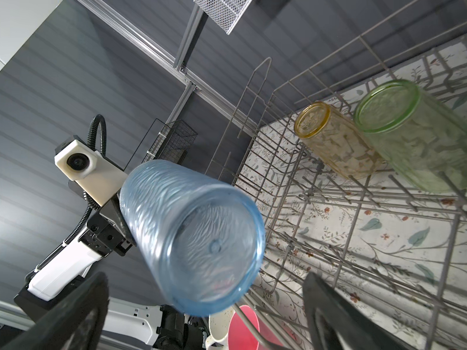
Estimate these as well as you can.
The dish rack @ <397, 244> is positioned to the gripper's right.
The sideways correction needed to align the end effector with the blue tumbler @ <181, 219> is 0.010 m to the left.
Right now, the pink tumbler @ <240, 337> is 0.351 m from the gripper tips.
